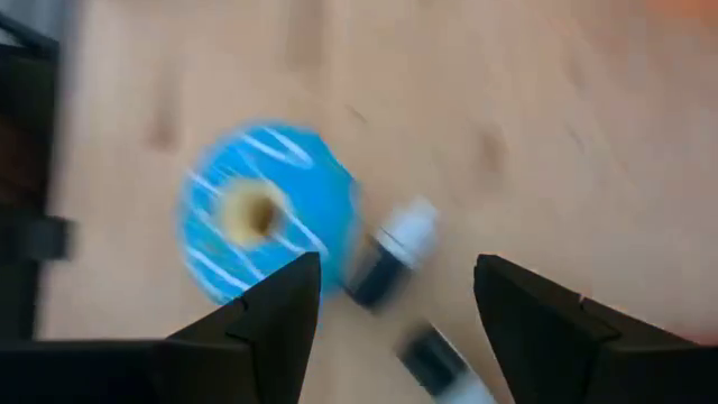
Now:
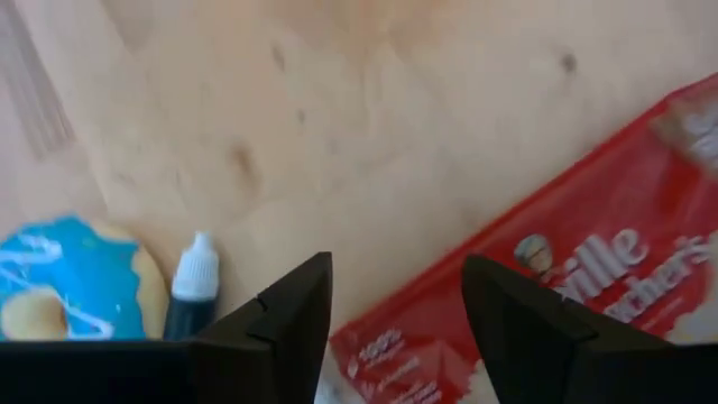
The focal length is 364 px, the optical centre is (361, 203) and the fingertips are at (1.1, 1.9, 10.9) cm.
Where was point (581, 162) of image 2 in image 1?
out of view
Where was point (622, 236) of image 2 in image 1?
out of view
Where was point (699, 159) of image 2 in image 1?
out of view
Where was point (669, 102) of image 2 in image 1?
out of view
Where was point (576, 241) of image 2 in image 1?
out of view
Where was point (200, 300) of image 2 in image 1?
[406, 261]
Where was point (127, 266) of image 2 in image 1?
[352, 199]
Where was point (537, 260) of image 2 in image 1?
out of view
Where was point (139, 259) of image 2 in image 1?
[360, 198]
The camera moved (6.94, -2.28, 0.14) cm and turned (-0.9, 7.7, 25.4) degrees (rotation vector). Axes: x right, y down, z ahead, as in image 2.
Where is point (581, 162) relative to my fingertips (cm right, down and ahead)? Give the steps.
In image 1: out of view, so can't triangulate
Depth ≈ 11.7 cm
Right of the camera = (x − centre x) × depth / focal length = (581 − 361) × 11.7 / 364 = 7.1 cm
Down from the camera = (y − centre y) × depth / focal length = (162 − 203) × 11.7 / 364 = -1.3 cm
Offset = (right, down, depth) − fingertips = (7.1, -1.3, 11.7) − (1.1, 1.9, 10.9) = (6.0, -3.2, 0.8) cm
Between the fingers? no
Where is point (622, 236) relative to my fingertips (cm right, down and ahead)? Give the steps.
In image 1: out of view, so can't triangulate
Depth ≈ 11.2 cm
Right of the camera = (x − centre x) × depth / focal length = (622 − 361) × 11.2 / 364 = 8.0 cm
Down from the camera = (y − centre y) × depth / focal length = (236 − 203) × 11.2 / 364 = 1.0 cm
Offset = (right, down, depth) − fingertips = (8.0, 1.0, 11.2) − (1.1, 1.9, 10.9) = (6.9, -0.9, 0.3) cm
Between the fingers? no
